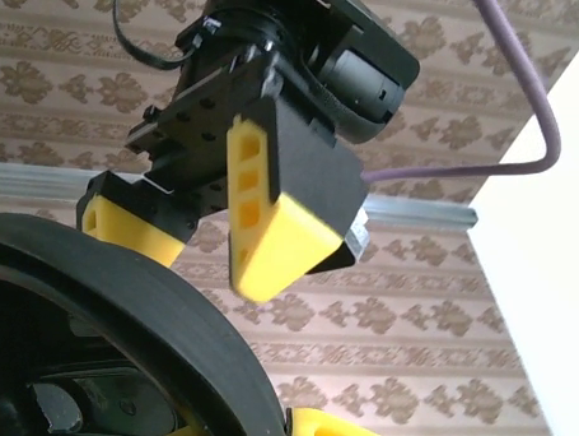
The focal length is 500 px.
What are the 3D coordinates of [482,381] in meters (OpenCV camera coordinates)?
(0.293, 0.249, 0.757)

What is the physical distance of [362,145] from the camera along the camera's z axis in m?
0.84

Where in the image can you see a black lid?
[101, 327]

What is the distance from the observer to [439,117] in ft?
2.69

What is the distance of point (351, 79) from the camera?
294mm

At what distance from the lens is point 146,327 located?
0.204 feet

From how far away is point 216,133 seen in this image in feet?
0.74

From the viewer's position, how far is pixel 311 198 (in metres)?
0.18

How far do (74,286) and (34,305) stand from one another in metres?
0.04

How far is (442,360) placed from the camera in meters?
0.77

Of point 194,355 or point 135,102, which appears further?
point 135,102

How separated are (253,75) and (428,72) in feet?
2.06

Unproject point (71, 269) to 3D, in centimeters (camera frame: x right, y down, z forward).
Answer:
(-2.9, 0.7, 6.5)

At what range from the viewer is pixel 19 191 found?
0.80 metres

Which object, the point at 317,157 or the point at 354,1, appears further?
the point at 354,1

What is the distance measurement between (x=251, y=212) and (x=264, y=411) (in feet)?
0.36

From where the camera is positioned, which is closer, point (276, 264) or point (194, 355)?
point (194, 355)

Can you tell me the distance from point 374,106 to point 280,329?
19.65 inches
